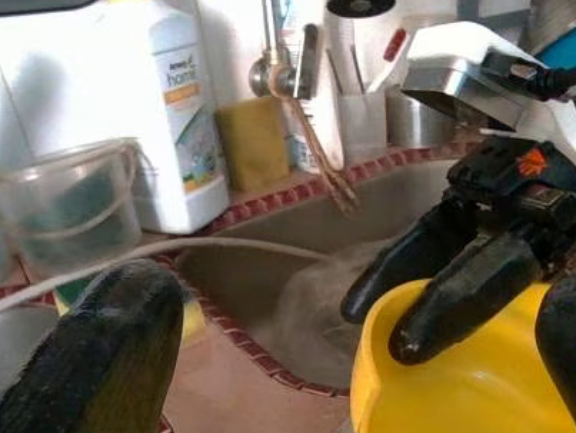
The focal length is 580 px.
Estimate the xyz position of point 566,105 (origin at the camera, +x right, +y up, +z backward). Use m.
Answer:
(0.111, 0.044, -0.226)

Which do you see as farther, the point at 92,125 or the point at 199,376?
the point at 92,125

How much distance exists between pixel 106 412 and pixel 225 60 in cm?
58.6

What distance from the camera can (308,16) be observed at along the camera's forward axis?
0.594 m

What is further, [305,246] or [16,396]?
[305,246]

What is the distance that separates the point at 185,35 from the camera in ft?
1.678

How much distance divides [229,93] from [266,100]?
0.041m

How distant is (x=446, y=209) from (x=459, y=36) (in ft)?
0.268

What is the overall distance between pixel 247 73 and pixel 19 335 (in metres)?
0.347

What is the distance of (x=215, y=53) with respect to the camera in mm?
615

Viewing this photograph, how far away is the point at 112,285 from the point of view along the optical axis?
8.9cm

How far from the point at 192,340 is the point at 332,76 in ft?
1.153

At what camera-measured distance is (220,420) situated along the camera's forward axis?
29.8 centimetres

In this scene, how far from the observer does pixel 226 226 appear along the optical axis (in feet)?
1.864

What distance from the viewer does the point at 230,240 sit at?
544mm

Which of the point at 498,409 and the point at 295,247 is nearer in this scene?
the point at 498,409

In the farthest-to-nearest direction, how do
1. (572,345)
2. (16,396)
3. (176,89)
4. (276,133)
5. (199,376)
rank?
(276,133) → (176,89) → (199,376) → (572,345) → (16,396)

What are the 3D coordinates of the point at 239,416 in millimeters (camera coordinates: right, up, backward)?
(-25, -105, -299)

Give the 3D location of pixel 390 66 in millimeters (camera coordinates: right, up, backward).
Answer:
(120, 175, -679)

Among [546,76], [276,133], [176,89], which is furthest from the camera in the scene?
[276,133]

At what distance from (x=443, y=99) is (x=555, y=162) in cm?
5.3

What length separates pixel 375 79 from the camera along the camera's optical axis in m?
0.726

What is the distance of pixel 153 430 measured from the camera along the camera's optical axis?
0.285ft
